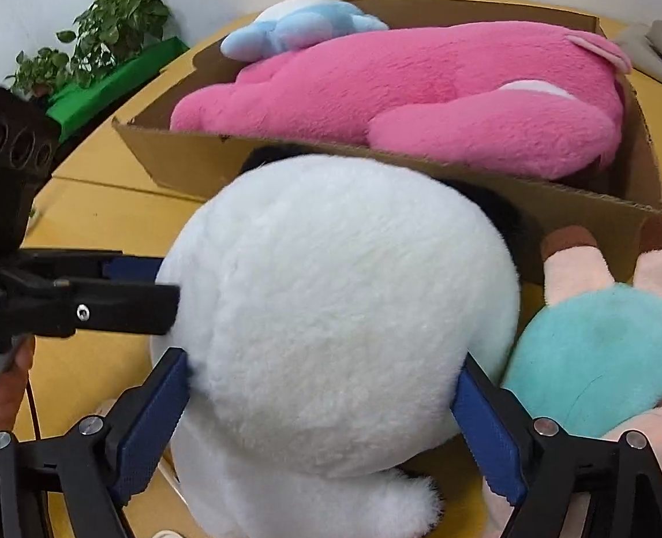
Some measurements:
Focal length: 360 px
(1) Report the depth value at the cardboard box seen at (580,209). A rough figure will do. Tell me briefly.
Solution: 13 centimeters or so.
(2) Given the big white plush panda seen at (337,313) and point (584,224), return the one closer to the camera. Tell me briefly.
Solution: It looks like the big white plush panda seen at (337,313) is nearer.
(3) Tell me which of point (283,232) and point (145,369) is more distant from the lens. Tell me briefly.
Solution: That's point (145,369).
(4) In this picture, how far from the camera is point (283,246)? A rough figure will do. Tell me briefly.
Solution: Somewhere near 11 centimeters.
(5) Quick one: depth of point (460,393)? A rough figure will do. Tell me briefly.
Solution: About 11 centimeters from the camera.
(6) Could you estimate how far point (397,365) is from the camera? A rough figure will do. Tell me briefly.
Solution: Roughly 11 centimeters from the viewpoint.
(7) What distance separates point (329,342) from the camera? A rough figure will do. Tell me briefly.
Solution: 11 centimeters.
